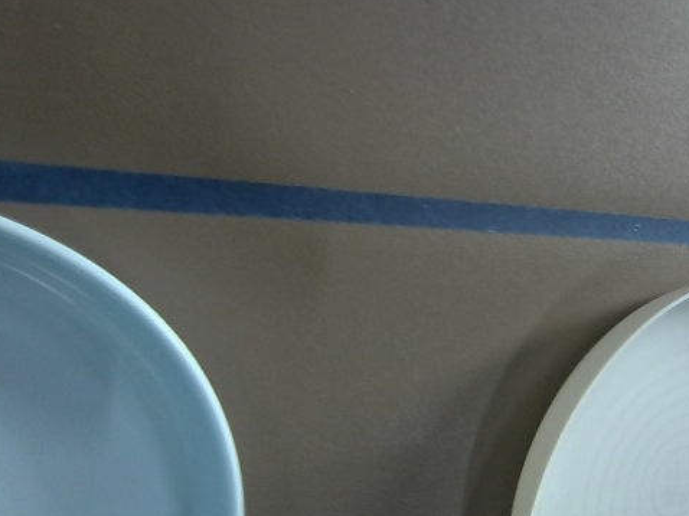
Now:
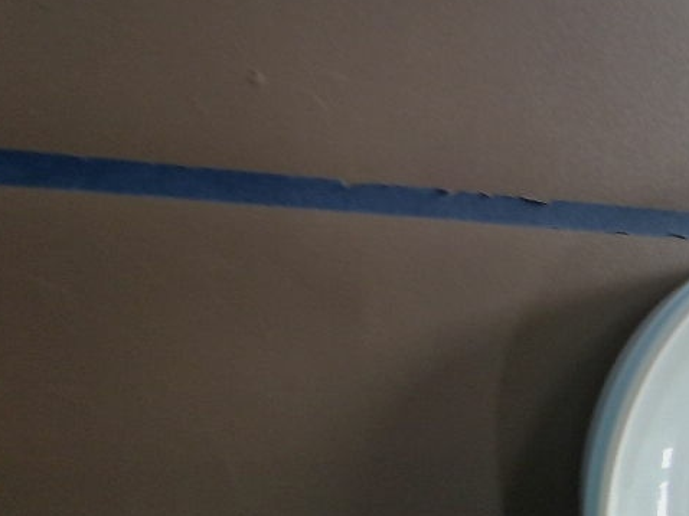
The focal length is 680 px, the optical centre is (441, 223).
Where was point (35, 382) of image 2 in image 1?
out of view
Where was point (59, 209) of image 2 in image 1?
out of view
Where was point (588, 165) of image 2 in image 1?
out of view
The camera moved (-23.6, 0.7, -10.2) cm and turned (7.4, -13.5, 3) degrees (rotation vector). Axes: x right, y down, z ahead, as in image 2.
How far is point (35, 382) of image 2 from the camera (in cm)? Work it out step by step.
Same point in image 1: out of view, so can't triangulate
Estimated depth ≈ 18.8 cm
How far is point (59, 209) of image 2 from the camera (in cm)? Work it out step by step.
Same point in image 1: out of view, so can't triangulate
Estimated depth ≈ 19.0 cm
